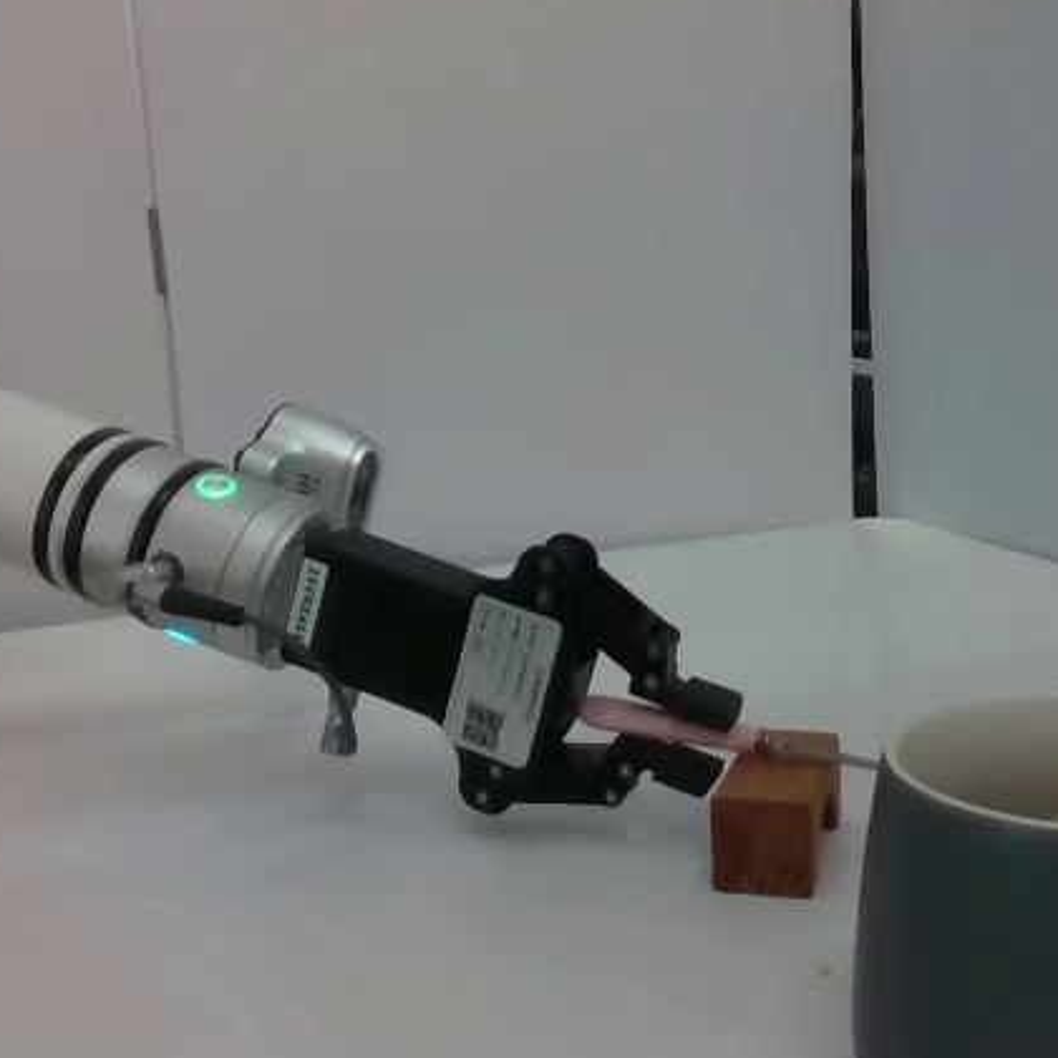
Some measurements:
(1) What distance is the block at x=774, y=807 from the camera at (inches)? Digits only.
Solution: 17.2
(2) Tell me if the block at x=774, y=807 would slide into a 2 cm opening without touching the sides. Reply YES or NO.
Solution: NO
